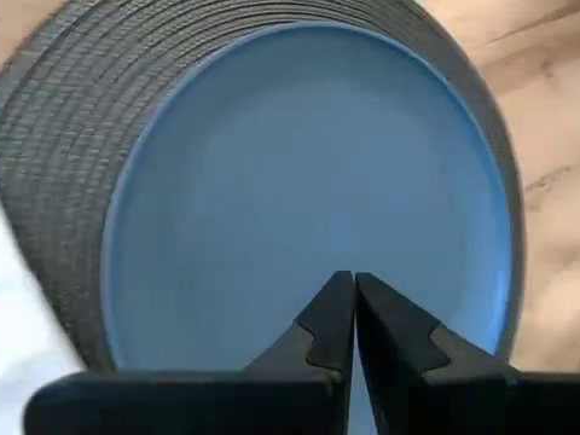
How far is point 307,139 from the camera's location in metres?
0.237

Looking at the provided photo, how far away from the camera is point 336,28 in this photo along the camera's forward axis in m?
0.231

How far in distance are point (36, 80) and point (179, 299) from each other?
118 millimetres

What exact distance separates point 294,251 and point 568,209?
0.990 feet

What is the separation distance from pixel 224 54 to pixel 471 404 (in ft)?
0.674

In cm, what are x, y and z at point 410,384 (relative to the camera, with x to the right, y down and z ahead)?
(1.9, 2.6, 6.0)

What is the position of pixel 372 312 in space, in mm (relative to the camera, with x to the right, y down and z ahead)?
(17, 20, 79)

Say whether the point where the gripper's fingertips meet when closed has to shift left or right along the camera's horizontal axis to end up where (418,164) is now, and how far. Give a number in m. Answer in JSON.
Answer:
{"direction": "right", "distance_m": 0.075}

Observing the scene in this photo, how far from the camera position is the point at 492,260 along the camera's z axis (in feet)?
1.011

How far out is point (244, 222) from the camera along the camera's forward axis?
0.719 feet

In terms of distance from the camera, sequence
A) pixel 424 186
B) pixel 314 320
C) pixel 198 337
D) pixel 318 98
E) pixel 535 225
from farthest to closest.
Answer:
pixel 535 225
pixel 424 186
pixel 318 98
pixel 198 337
pixel 314 320

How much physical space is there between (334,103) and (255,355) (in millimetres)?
158

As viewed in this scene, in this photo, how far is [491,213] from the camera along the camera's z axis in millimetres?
304

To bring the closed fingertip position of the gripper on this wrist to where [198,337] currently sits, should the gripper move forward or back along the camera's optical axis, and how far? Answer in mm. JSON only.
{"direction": "forward", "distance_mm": 97}

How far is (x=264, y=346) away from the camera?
0.222 meters

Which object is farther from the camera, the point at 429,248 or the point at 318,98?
the point at 429,248

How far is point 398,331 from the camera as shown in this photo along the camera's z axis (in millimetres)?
68

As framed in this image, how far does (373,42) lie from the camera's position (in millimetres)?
245

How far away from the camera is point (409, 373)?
60 millimetres

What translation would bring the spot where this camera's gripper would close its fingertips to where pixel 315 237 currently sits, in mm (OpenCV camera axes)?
(-1, -8, 130)

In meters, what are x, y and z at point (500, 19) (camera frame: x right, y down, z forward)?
(0.180, -0.168, 0.321)

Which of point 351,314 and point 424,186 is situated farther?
point 424,186

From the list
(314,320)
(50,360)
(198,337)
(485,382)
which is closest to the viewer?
(485,382)

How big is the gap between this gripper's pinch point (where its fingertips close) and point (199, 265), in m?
0.118

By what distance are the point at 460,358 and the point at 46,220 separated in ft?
0.589

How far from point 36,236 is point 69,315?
0.124 ft

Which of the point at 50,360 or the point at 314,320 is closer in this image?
the point at 314,320
